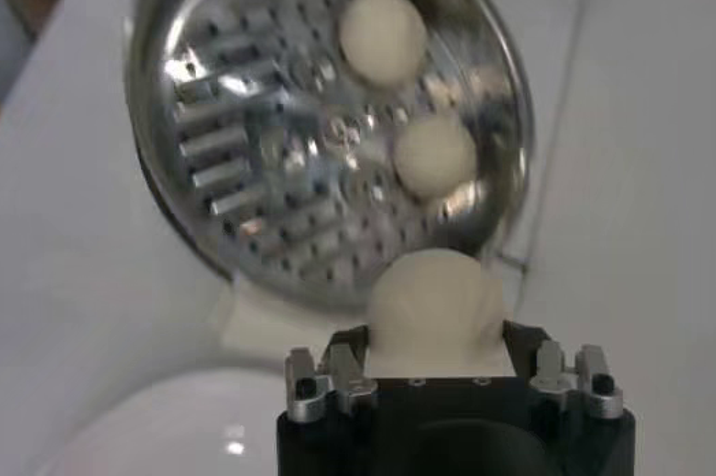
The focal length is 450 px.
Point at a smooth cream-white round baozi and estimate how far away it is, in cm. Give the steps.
Pixel: (382, 30)
Endpoints: (342, 16), (423, 56)
Apparent size = sqrt((423 - 342)^2 + (56 - 16)^2) = 90 px
Real size: about 7.2 cm
Depth = focal length * real size / apparent size = 450 * 7.2 / 90 = 36.0 cm
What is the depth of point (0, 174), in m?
0.390
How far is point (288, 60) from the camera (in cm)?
36.2
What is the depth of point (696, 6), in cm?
56.3
